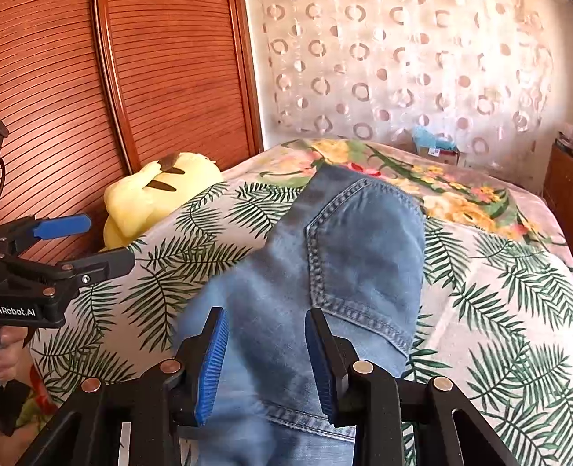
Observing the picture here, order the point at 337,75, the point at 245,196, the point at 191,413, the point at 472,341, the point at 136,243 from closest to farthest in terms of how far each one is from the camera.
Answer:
the point at 191,413 < the point at 472,341 < the point at 136,243 < the point at 245,196 < the point at 337,75

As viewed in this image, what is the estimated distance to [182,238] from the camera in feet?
1.230

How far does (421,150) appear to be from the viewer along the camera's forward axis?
1.587 metres

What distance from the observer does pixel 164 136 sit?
0.839 m

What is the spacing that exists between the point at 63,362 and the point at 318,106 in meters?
2.135

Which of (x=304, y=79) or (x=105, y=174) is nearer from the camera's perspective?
(x=105, y=174)

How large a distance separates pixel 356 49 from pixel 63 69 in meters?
1.770

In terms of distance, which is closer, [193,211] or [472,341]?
[472,341]

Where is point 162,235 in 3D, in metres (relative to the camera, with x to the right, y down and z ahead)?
(-0.186, 0.002, 0.385)

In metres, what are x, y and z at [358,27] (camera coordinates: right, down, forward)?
(0.525, -1.425, 1.465)

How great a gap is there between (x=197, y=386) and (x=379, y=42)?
2067mm

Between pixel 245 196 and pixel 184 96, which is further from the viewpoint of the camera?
pixel 184 96

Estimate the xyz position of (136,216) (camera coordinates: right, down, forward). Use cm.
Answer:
(-33.5, -4.1, 55.6)

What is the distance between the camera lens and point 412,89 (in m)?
1.577

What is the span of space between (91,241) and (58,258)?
124mm

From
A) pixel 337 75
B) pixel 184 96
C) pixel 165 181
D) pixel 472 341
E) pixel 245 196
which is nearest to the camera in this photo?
pixel 472 341

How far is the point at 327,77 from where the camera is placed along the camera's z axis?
178.4 cm

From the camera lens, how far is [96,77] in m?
0.559

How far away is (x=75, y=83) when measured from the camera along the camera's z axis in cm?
50.5

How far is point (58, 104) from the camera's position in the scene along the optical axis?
0.482 m

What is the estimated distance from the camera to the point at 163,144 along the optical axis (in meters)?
0.843

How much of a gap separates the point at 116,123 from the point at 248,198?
21.74 inches

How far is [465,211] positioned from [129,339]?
107.2 cm
